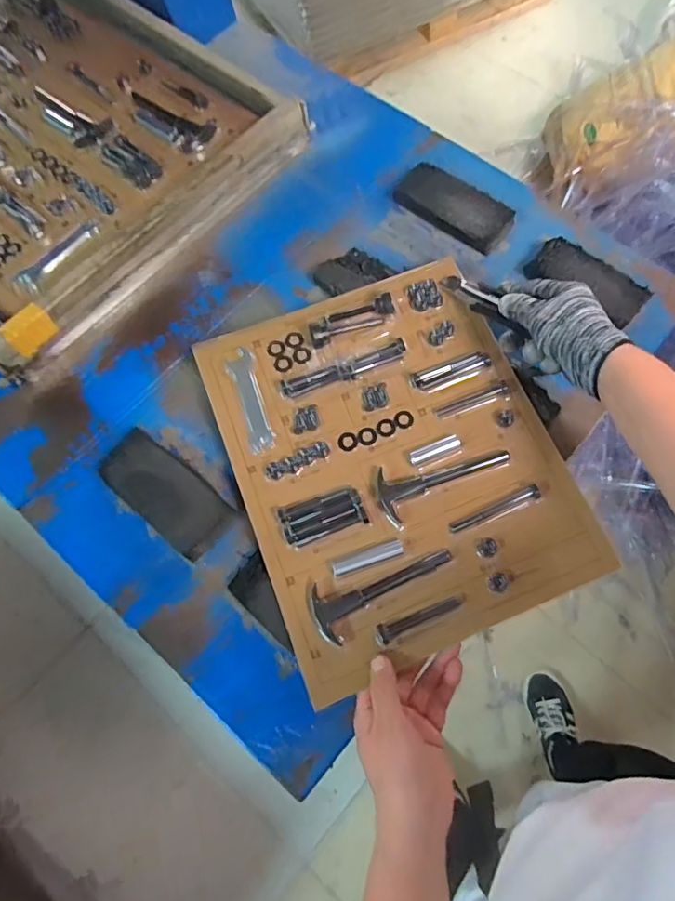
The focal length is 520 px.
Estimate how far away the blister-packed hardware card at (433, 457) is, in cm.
53.2
